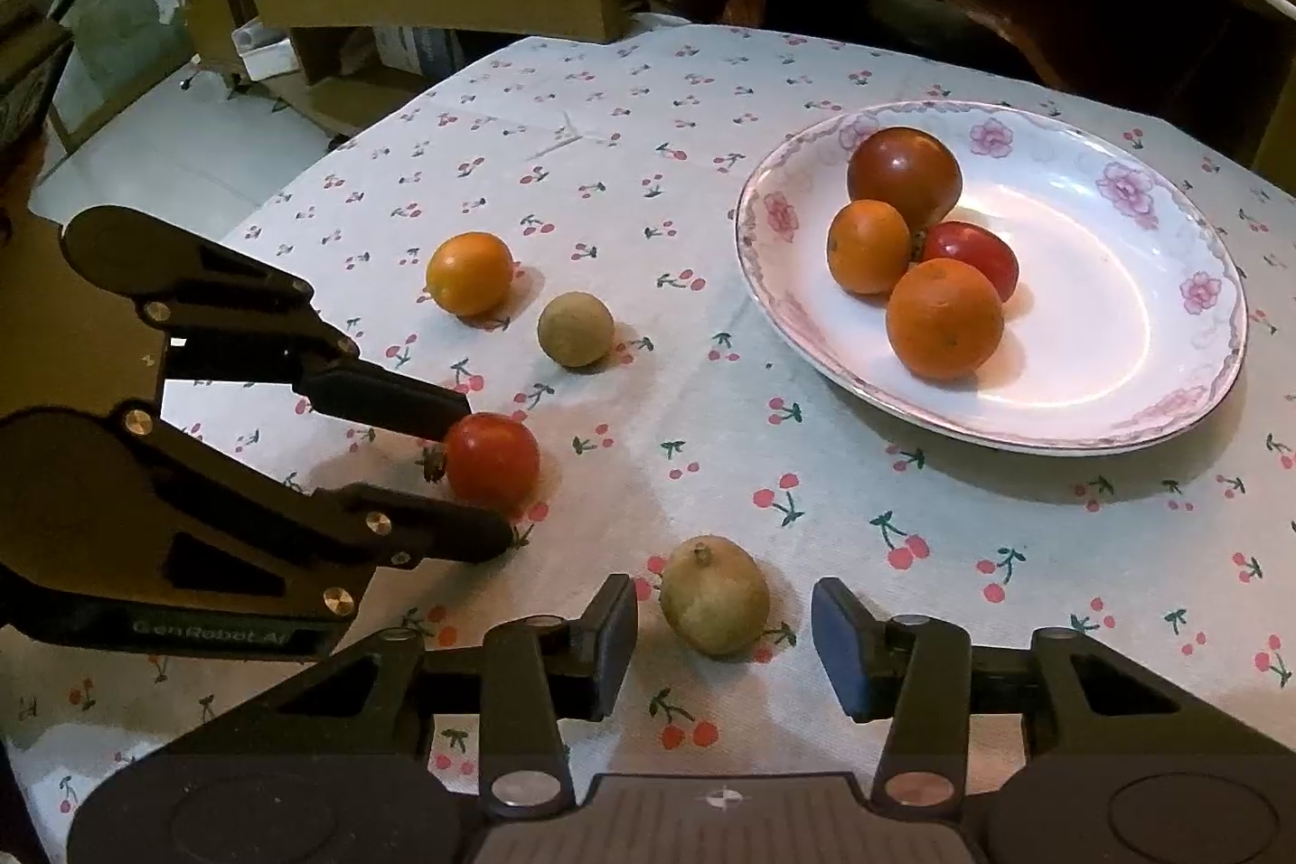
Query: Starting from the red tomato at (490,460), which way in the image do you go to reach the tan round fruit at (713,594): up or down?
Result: Down.
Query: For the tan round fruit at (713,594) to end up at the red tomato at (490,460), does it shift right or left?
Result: Left.
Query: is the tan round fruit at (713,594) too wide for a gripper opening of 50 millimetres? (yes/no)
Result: No.
